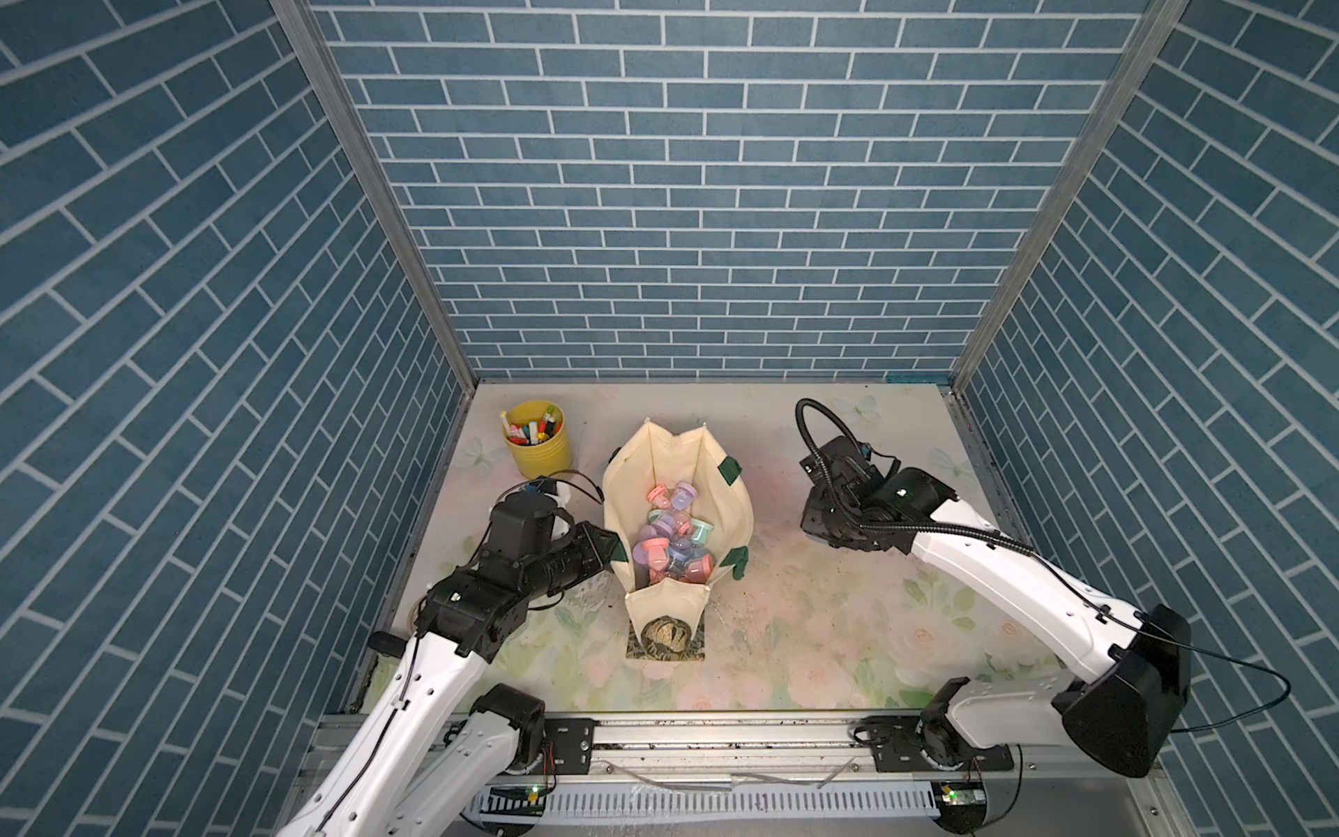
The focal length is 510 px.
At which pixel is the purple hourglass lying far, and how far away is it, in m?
(681, 493), 0.950 m
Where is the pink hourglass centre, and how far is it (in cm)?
(657, 493), 97.1 cm
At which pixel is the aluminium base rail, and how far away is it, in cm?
(655, 774), 73.6 cm
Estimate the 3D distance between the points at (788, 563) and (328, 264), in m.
0.907
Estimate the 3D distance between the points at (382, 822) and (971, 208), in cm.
117.9
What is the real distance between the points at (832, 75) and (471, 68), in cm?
54.4
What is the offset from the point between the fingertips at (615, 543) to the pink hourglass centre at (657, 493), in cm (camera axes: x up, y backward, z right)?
4.4, -22.4, 4.4
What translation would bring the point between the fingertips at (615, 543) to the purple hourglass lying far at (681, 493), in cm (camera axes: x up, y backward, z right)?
4.7, -20.3, 9.1
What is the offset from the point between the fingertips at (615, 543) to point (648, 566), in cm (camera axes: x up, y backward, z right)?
-5.2, -6.8, 4.1
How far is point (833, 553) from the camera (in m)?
0.955
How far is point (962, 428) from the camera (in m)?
1.189
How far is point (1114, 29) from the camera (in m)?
0.743
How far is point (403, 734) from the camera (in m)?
0.431
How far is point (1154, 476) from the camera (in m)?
0.743
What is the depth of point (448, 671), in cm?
46.0
